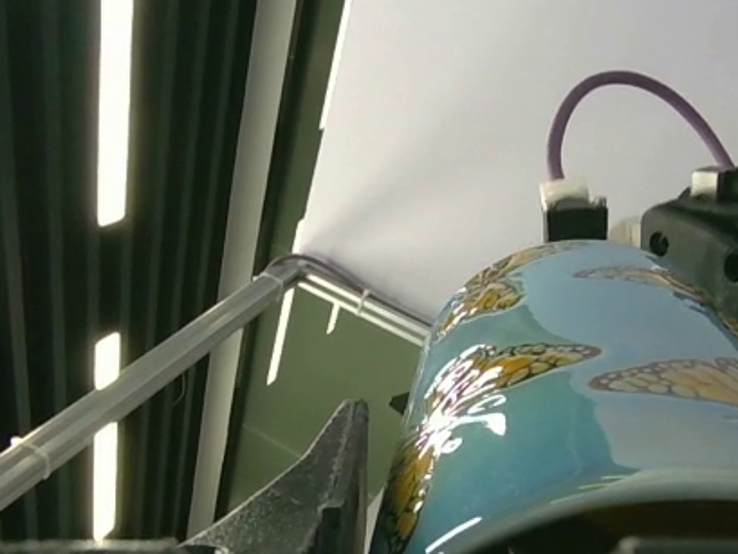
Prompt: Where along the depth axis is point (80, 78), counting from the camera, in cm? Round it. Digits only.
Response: 223

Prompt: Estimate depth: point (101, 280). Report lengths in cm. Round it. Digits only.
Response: 268

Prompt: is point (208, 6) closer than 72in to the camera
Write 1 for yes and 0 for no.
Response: 0

